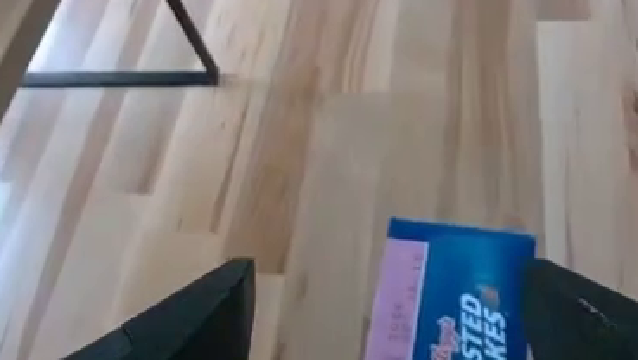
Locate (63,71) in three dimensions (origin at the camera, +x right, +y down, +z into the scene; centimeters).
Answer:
(-18.3, -7.7, 40.9)

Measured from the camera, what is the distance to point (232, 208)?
0.325 metres

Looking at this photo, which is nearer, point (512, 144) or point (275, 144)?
point (512, 144)

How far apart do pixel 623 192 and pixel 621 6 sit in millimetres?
131

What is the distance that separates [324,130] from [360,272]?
93 millimetres

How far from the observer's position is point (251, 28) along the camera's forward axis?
1.286 ft

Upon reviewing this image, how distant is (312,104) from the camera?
349 mm

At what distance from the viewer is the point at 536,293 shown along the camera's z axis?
99mm

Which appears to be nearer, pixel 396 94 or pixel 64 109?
pixel 396 94

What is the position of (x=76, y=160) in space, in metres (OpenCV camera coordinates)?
(-0.155, -0.013, 0.367)

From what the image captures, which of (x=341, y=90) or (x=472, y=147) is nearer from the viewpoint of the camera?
(x=472, y=147)

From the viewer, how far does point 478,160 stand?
30.7 centimetres

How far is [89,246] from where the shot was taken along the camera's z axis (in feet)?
1.092

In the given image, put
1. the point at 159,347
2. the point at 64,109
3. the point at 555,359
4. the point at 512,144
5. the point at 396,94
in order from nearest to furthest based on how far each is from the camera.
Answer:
the point at 159,347 → the point at 555,359 → the point at 512,144 → the point at 396,94 → the point at 64,109

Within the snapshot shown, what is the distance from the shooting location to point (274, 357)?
0.278 meters

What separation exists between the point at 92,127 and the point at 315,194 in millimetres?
165

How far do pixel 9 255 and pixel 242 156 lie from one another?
0.497ft

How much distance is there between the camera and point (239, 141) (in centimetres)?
34.7

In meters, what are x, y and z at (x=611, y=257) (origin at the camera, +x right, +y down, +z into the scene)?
(0.143, 0.038, 0.266)

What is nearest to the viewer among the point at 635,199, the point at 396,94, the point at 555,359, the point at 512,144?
the point at 555,359

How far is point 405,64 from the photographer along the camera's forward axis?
0.349 m

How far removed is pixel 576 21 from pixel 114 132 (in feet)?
0.988

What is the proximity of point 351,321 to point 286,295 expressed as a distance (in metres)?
0.038
